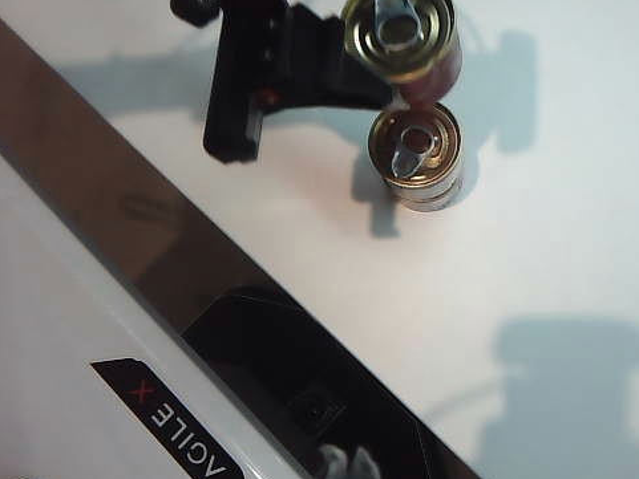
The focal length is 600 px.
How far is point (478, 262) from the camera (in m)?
0.403
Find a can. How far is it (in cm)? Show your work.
Position in the image: (415, 143)
Endpoints: (375, 166), (462, 153)
Size in the image = sqrt((462 - 375)^2 + (166 - 153)^2) = 88 px
Actual size: about 5.1 cm
Distance = focal length * actual size / size in the image = 600 * 5.1 / 88 = 34.8 cm
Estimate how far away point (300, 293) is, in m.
0.410
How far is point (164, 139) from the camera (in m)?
0.438
